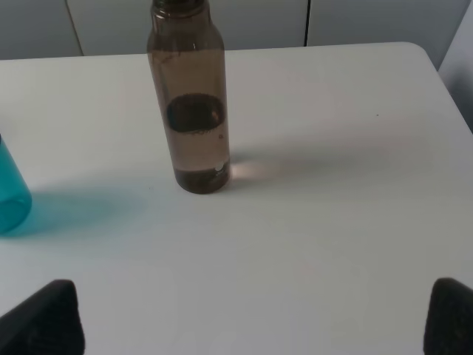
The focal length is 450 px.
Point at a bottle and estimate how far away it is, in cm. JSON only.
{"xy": [186, 53], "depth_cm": 36.1}
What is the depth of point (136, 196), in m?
0.485
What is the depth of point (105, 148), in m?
0.535
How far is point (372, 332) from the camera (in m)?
0.382
